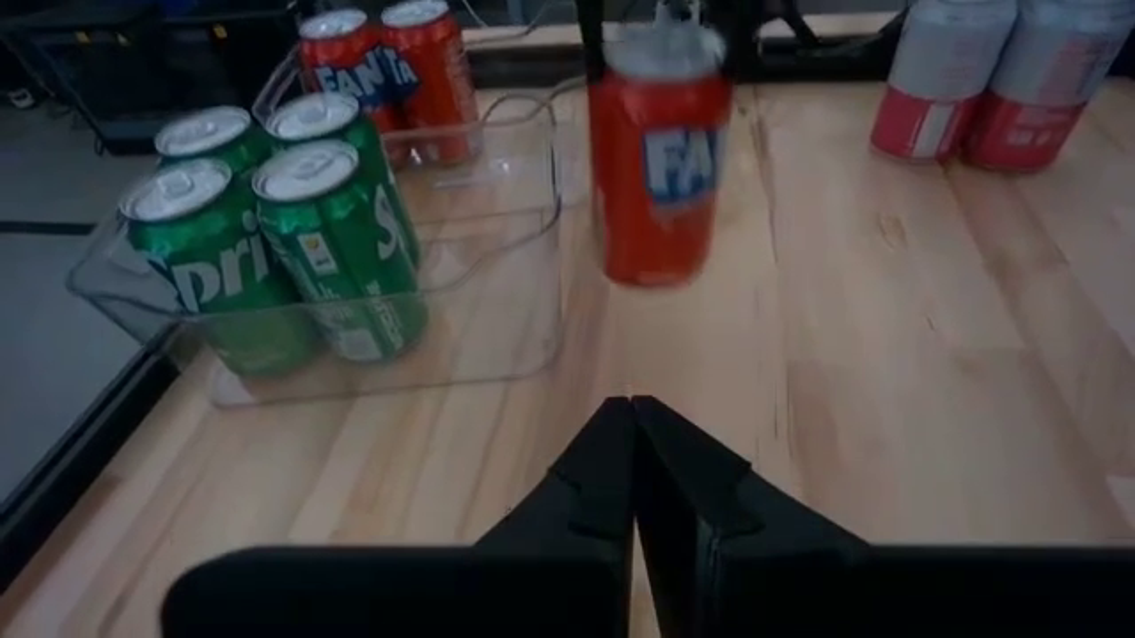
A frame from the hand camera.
<question>If the goal is to get the green soda can at <332, 229> farther from the photo's vertical midline, should I tap its right or left side?</question>
<answer>right</answer>
<question>Facing the same way as the lens, would the green soda can at <332, 229> be off to your right or left?</question>
<answer>left</answer>
